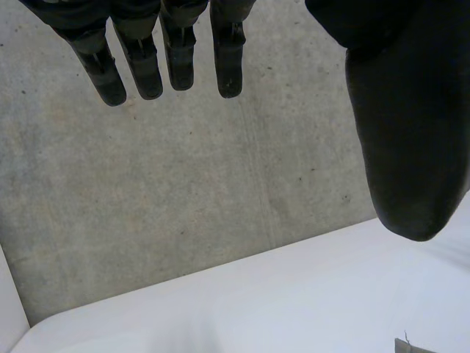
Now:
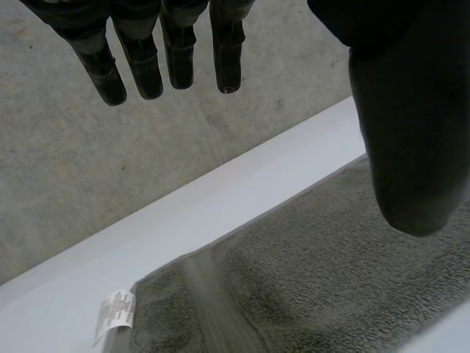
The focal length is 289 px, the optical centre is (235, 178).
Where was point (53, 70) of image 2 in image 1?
[147, 139]
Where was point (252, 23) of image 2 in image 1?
[333, 119]
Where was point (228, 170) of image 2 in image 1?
[279, 259]
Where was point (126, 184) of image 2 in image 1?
[181, 249]
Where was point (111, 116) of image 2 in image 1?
[183, 185]
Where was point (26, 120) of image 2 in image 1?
[114, 177]
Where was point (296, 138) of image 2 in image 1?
[356, 243]
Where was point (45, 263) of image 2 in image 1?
[94, 306]
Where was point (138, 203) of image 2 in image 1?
[187, 268]
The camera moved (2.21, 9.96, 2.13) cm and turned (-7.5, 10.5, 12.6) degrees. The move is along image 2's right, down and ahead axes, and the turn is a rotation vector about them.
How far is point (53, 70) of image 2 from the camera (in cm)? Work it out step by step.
Match in image 1: (147, 139)
Lens distortion: small
With the camera's turn undone = (147, 139) rotated by (7.5, -10.5, -12.6) degrees = (71, 124)
Parallax in y = 124 − 70 = 54 px
Pixels from centre = 124 − 178 = -54 px
Depth = (focal length × move down − pixels from centre × move ahead) / parallax = (289 × 9.96 − (-54) × 2.13) / 54 = (2878.44 − (-115.02)) / 54 = 2993.46 / 54 = 55.4 cm
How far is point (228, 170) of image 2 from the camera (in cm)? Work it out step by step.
Match in image 1: (279, 259)
Lens distortion: small
With the camera's turn undone = (279, 259) rotated by (7.5, -10.5, -12.6) degrees = (237, 213)
Parallax in y = 213 − 170 = 43 px
Pixels from centre = 213 − 178 = 35 px
Depth = (focal length × move down − pixels from centre × move ahead) / parallax = (289 × 9.96 − 35 × 2.13) / 43 = (2878.44 − 74.55) / 43 = 2803.89 / 43 = 65.2 cm
